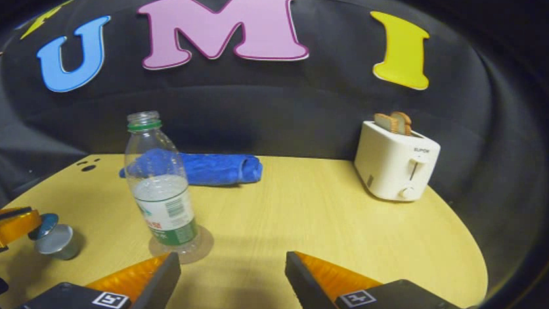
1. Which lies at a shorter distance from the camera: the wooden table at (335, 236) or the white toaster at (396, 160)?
wooden table
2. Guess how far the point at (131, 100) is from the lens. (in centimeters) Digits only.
48.6
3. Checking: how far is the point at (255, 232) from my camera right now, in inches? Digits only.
11.9
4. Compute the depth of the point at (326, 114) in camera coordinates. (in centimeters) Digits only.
56.8
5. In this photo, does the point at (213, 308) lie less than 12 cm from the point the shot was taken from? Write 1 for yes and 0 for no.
0
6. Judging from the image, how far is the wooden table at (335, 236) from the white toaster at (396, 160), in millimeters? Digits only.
219
